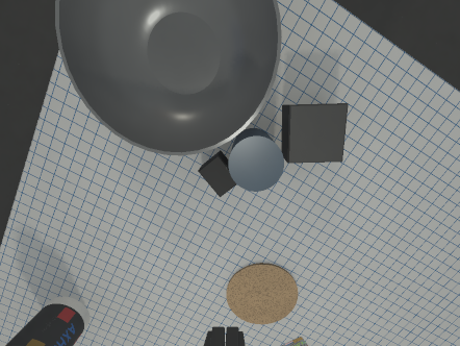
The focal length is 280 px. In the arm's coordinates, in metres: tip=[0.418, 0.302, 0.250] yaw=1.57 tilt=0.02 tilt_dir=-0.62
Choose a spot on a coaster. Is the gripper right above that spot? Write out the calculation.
Coaster: pixel (261, 293)
Going straight down, the gripper lands at: (237, 187)
Offset right in the image ≈ 0.035 m
Offset up in the image ≈ -0.145 m
Image right, in the arm's axes = (cos(yaw), sin(yaw)) = (cos(1.57), sin(1.57)) = (0.001, 1.000)
Image up, in the arm's axes = (-sin(yaw), cos(yaw)) = (-1.000, 0.001)
Move = offset right * image right + offset up * image up = 0.035 * (0.001, 1.000) + (-0.145) * (-1.000, 0.001) = (0.145, 0.035) m
New position = tip + move = (0.418, 0.302) + (0.145, 0.035) = (0.563, 0.337) m
Length of the move = sqrt(0.145^2 + 0.035^2) = 0.149 m
Lined up (within 0.02 m)? 0.149 >= 0.02, so no
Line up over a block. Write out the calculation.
Block: pixel (218, 173)
Going straight down, the gripper lands at: (237, 187)
Offset right in the image ≈ -0.020 m
Offset up in the image ≈ 0.025 m
Image right, in the arm's axes = (cos(yaw), sin(yaw)) = (cos(1.57), sin(1.57)) = (0.001, 1.000)
Image up, in the arm's axes = (-sin(yaw), cos(yaw)) = (-1.000, 0.001)
Move = offset right * image right + offset up * image up = -0.020 * (0.001, 1.000) + 0.025 * (-1.000, 0.001) = (-0.025, -0.020) m
New position = tip + move = (0.418, 0.302) + (-0.025, -0.020) = (0.393, 0.282) m
Length of the move = sqrt((-0.025)^2 + (-0.020)^2) = 0.032 m
Lined up before the move (within 0.02 m)? 0.032 >= 0.02, so no
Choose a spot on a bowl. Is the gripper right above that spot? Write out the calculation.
Bowl: pixel (170, 47)
Going straight down, the gripper lands at: (237, 187)
Offset right in the image ≈ -0.069 m
Offset up in the image ≈ 0.143 m
Image right, in the arm's axes = (cos(yaw), sin(yaw)) = (cos(1.57), sin(1.57)) = (0.001, 1.000)
Image up, in the arm's axes = (-sin(yaw), cos(yaw)) = (-1.000, 0.001)
Move = offset right * image right + offset up * image up = -0.069 * (0.001, 1.000) + 0.143 * (-1.000, 0.001) = (-0.143, -0.069) m
New position = tip + move = (0.418, 0.302) + (-0.143, -0.069) = (0.275, 0.233) m
Length of the move = sqrt((-0.143)^2 + (-0.069)^2) = 0.159 m
Lined up (within 0.02 m)? 0.159 >= 0.02, so no
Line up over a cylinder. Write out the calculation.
Cylinder: pixel (255, 161)
Going straight down, the gripper lands at: (237, 187)
Offset right in the image ≈ 0.016 m
Offset up in the image ≈ 0.048 m
Image right, in the arm's axes = (cos(yaw), sin(yaw)) = (cos(1.57), sin(1.57)) = (0.001, 1.000)
Image up, in the arm's axes = (-sin(yaw), cos(yaw)) = (-1.000, 0.001)
Move = offset right * image right + offset up * image up = 0.016 * (0.001, 1.000) + 0.048 * (-1.000, 0.001) = (-0.048, 0.016) m
New position = tip + move = (0.418, 0.302) + (-0.048, 0.016) = (0.370, 0.318) m
Length of the move = sqrt((-0.048)^2 + 0.016^2) = 0.051 m
Lined up before the move (within 0.02 m)? 0.051 >= 0.02, so no
